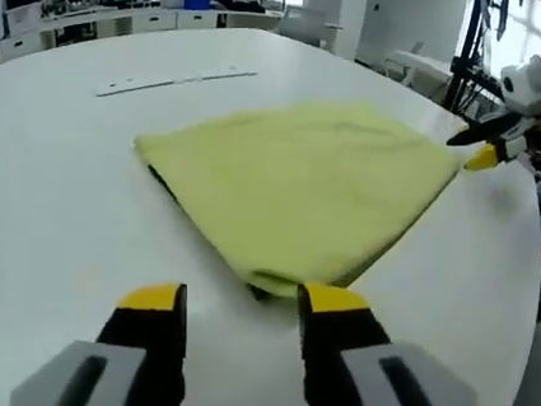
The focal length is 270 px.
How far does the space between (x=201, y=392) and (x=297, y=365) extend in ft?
0.160

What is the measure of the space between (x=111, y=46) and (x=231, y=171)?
646mm

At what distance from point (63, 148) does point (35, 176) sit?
0.160ft

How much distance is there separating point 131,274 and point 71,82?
1.343 feet

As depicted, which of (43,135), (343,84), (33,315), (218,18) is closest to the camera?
(33,315)

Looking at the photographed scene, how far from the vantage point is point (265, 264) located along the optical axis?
0.524ft

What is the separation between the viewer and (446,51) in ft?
10.650

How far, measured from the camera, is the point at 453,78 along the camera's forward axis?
2.261 ft

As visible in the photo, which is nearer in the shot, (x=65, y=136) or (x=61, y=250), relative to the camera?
(x=61, y=250)

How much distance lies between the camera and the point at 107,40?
612 mm

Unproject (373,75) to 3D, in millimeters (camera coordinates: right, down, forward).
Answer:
(296, -341, 647)

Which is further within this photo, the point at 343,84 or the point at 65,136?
the point at 343,84

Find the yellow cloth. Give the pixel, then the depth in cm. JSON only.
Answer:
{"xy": [302, 189], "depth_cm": 21.9}

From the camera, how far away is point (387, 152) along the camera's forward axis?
299 millimetres

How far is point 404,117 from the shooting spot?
1.399ft

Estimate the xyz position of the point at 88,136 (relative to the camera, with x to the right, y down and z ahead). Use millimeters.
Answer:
(-190, -66, 228)

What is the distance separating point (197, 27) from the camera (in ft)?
6.335

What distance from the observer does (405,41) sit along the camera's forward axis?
12.137 ft
